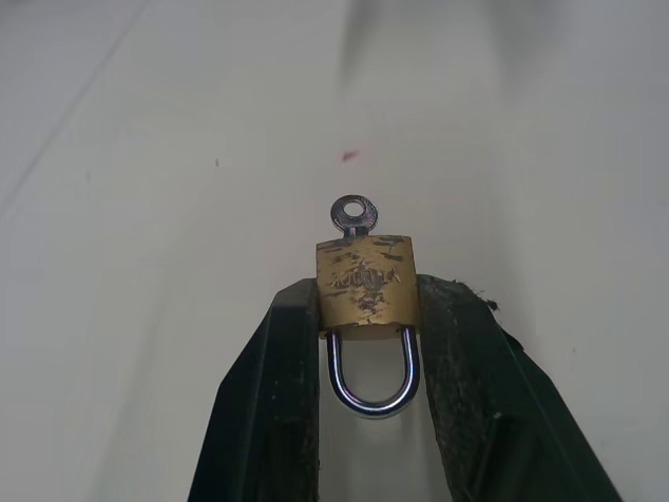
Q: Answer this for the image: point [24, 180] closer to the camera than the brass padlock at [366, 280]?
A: No
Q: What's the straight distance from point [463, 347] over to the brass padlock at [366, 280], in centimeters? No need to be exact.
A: About 3 cm
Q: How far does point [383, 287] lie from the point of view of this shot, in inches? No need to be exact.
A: About 4 in
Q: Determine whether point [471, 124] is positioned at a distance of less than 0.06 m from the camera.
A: No
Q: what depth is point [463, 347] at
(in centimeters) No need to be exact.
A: About 7 cm
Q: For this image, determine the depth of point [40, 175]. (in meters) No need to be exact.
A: About 0.25 m
